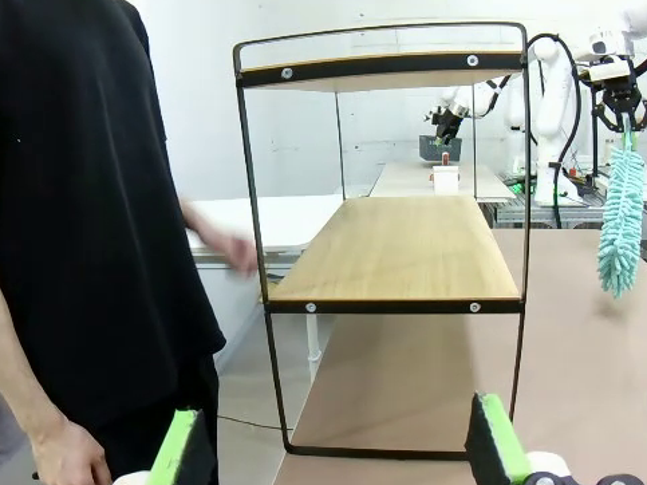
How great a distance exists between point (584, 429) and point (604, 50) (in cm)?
71.3

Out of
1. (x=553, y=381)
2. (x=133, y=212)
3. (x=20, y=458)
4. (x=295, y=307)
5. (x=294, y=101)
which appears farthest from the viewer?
(x=294, y=101)

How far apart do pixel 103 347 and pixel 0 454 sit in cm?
166.6

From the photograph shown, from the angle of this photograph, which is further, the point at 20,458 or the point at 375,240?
the point at 20,458

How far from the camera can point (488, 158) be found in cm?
293.4

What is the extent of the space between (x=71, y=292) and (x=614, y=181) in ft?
2.626

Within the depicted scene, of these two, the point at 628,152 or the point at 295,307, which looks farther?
the point at 628,152

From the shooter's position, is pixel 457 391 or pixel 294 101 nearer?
pixel 457 391

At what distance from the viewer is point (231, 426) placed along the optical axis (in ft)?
5.982

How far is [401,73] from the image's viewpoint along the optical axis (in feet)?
1.045

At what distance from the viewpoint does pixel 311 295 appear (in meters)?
0.382

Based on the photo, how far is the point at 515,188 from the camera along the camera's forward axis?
2072 mm

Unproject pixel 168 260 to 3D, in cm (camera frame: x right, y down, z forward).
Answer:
(-20.1, 2.2, 60.6)

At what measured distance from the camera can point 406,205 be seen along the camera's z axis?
672mm

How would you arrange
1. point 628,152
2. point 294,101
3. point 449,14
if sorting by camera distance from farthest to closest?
point 294,101, point 449,14, point 628,152

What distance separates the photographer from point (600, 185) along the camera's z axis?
2086 millimetres

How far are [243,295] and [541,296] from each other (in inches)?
78.88

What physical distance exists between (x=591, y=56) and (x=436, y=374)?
0.691 metres

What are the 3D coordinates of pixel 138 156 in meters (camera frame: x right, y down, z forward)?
(-0.229, -0.110, 0.570)

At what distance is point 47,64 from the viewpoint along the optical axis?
0.422 meters

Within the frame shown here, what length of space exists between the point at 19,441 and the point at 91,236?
5.652ft

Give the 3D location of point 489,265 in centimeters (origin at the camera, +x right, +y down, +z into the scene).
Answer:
(14.8, 2.0, 41.4)

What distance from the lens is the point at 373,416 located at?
0.476 metres
